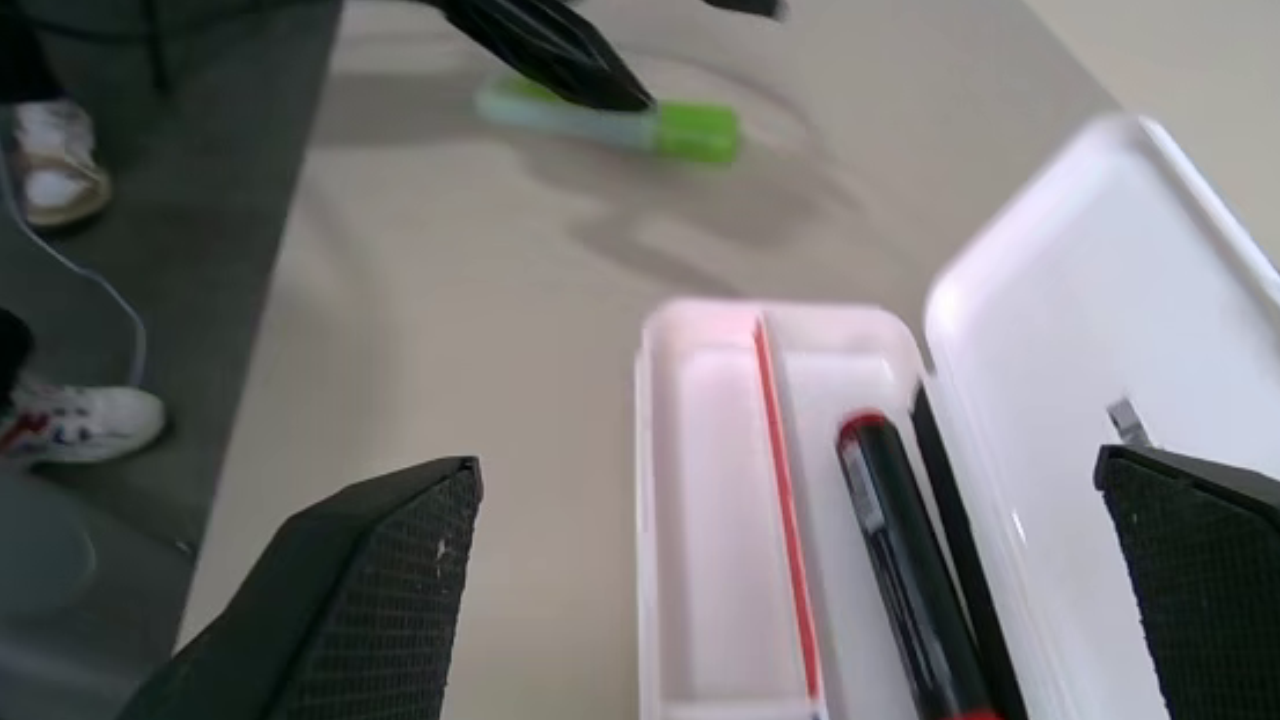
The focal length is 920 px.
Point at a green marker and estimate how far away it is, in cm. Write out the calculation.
Position in the image: (702, 133)
Edges: (475, 100), (738, 138)
Size in pixels = √((738 - 475)² + (138 - 100)²) = 266 px
Physical size ≈ 11.5 cm
Distance = focal length × physical size / size in pixels = 920 × 11.5 / 266 = 39.8 cm
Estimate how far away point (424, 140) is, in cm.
37.4
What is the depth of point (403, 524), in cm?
7.9
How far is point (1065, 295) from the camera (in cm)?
25.5
